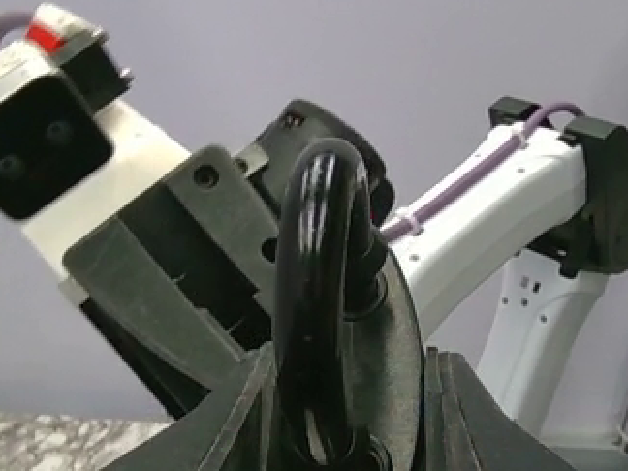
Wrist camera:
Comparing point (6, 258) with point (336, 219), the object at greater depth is point (6, 258).
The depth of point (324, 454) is 11.9 centimetres.
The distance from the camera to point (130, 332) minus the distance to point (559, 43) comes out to -51.9 centimetres.
